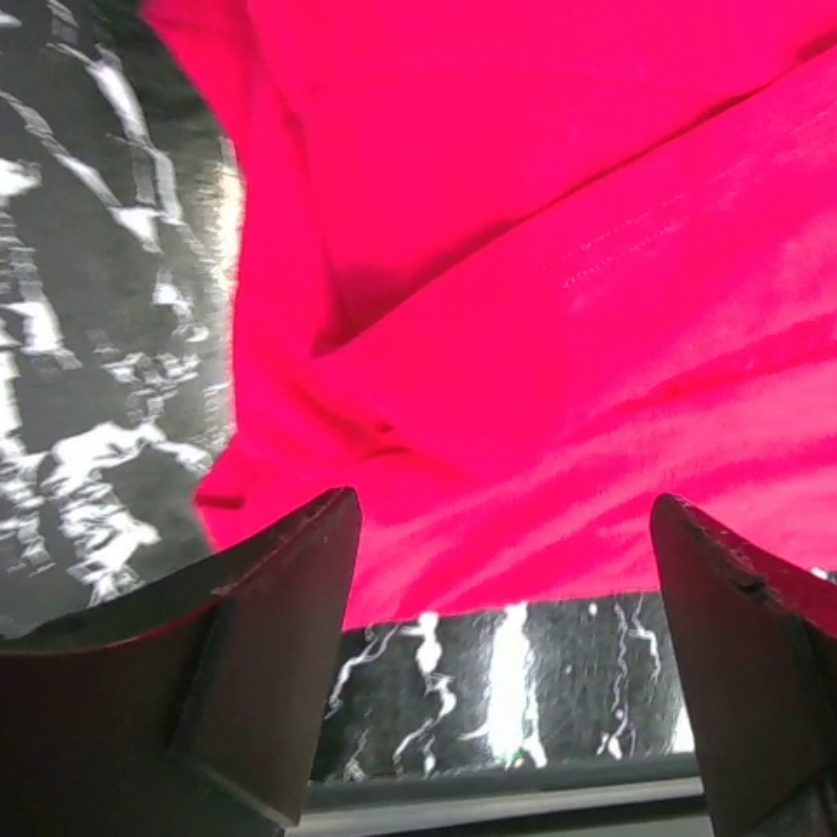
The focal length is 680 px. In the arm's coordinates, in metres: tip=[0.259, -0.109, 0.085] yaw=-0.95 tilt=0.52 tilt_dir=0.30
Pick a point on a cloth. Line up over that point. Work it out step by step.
Cloth: pixel (583, 257)
Spot straight below the gripper: (473, 423)
Gap right in the picture ≈ 0.032 m
Gap up in the picture ≈ 0.047 m
Picture right, in the arm's axes = (cos(yaw), sin(yaw)) = (cos(-0.95), sin(-0.95)) = (0.582, -0.813)
Picture up, in the arm's axes = (-sin(yaw), cos(yaw)) = (0.813, 0.582)
Move = gap right × picture right + gap up × picture up = 0.032 × (0.582, -0.813) + 0.047 × (0.813, 0.582) = (0.057, 0.001) m
Goal = tip + move = (0.259, -0.109) + (0.057, 0.001) = (0.316, -0.108) m
Length of the move = √(0.057² + 0.001²) = 0.057 m
Already lined up (within 0.02 m)? 0.057 ≥ 0.02, so no
